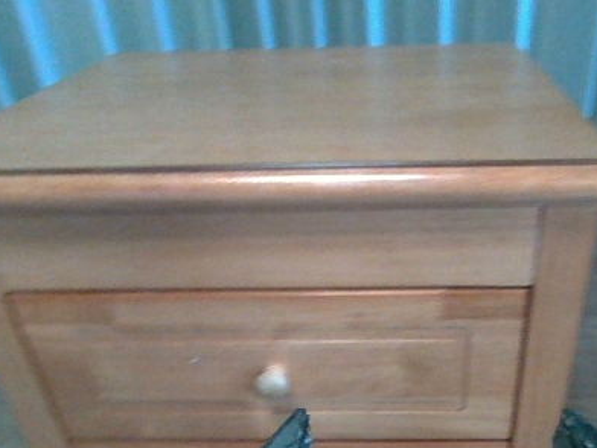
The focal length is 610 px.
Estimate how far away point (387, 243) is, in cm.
40.8
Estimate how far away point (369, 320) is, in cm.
44.2
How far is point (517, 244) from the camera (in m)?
0.407
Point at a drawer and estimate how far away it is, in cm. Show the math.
Position in the image: (393, 364)
Endpoints: (36, 366), (518, 363)
Apparent size = sqrt((518 - 36)^2 + (366 - 363)^2) = 482 px
True size: about 37.5 cm
Distance from the camera = focal length * true size / apparent size = 610 * 37.5 / 482 = 47.5 cm
